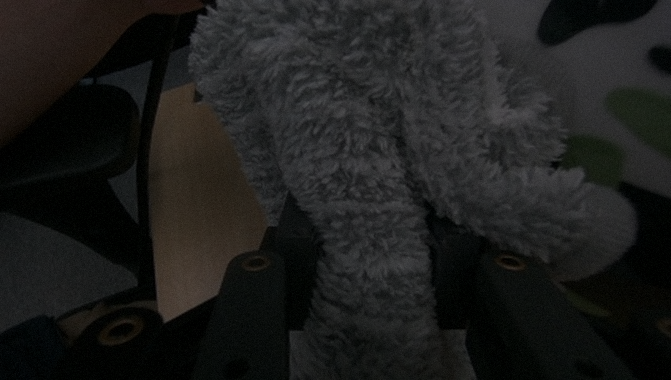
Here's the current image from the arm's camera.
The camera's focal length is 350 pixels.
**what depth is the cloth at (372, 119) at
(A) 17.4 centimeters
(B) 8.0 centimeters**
(B)

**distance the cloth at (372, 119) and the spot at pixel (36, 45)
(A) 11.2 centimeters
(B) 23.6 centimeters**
(B)

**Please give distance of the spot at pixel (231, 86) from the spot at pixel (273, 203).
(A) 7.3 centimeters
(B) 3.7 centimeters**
(B)

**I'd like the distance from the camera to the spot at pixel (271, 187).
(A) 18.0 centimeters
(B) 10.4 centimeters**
(B)

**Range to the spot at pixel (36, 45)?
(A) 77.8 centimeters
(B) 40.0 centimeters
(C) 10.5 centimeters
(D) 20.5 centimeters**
(D)

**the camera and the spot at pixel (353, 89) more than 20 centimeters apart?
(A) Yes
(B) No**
(B)

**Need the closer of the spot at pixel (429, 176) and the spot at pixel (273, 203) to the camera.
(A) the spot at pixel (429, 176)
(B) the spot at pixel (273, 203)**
(A)

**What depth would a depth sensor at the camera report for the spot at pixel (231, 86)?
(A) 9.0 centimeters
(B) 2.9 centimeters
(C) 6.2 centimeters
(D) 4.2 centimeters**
(A)

